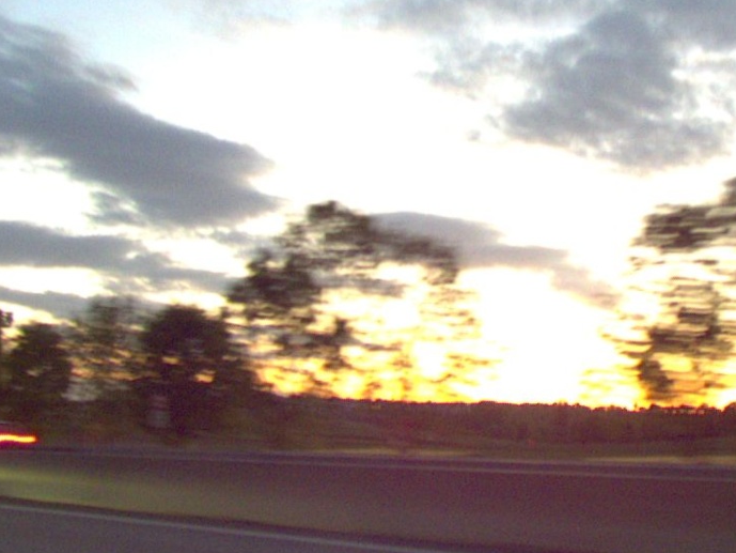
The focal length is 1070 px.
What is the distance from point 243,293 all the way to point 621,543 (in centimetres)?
4086

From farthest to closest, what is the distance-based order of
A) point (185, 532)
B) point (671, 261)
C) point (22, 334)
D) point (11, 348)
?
point (11, 348) → point (22, 334) → point (671, 261) → point (185, 532)

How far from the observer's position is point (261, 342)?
48.5 metres

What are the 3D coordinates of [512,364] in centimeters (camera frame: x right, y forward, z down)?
(590, 4312, 346)

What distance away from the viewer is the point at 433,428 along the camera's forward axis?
4136 cm

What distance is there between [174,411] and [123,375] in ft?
18.9

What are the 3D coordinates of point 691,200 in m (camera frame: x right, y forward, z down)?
(10.07, 33.04, -2.29)

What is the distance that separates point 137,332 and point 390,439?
1993cm

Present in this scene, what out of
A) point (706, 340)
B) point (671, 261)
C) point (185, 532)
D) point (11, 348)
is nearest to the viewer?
point (185, 532)

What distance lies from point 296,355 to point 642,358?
21.4 meters

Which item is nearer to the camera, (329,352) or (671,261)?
(671,261)

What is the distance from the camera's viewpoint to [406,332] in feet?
137

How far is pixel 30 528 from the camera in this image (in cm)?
1400

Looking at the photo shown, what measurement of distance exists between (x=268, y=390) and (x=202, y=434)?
28.6 feet

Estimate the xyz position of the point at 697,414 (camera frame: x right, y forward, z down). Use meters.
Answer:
(10.77, 34.07, 4.37)

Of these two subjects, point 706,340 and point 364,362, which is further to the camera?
point 364,362

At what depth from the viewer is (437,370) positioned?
40.5 m

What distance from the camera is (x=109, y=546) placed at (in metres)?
12.0

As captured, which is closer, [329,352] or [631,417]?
[631,417]

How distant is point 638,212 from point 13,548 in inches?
1120

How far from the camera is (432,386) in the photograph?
4071cm

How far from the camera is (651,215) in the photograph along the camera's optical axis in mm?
36296

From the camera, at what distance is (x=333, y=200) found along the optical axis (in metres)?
45.7
